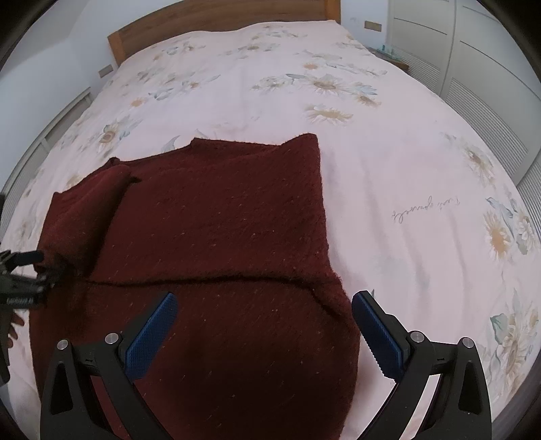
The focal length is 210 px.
(1) I'd like the distance from the camera to the bed at (388, 162). (Unit: mm) Format: JSON
Solution: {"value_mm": 237}
(2) I'd like the distance from the camera to the spot at pixel (139, 282). (Unit: mm) Format: JSON
Solution: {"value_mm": 180}
(3) I'd like the distance from the camera to the spot at pixel (291, 62). (Unit: mm) Format: JSON
Solution: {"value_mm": 505}
(4) I'd like the distance from the camera to the spot at pixel (332, 239). (Unit: mm) Format: JSON
Solution: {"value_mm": 190}
